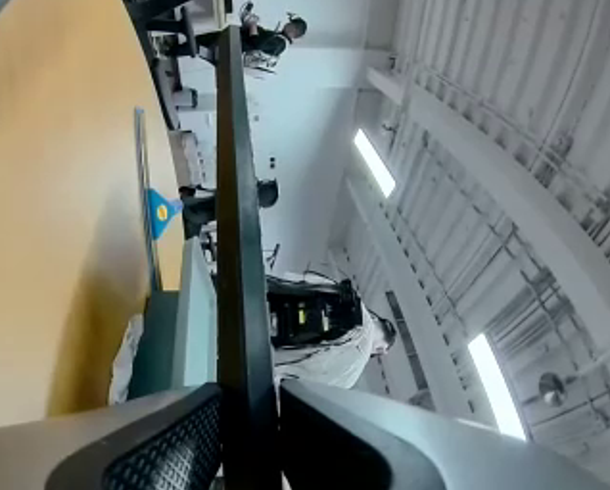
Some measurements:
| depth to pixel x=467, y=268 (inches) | 106 |
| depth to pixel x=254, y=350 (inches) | 4 |
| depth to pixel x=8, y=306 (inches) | 6 |
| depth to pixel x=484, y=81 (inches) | 83 |
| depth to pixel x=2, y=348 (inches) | 5 |
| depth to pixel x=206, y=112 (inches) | 142 |
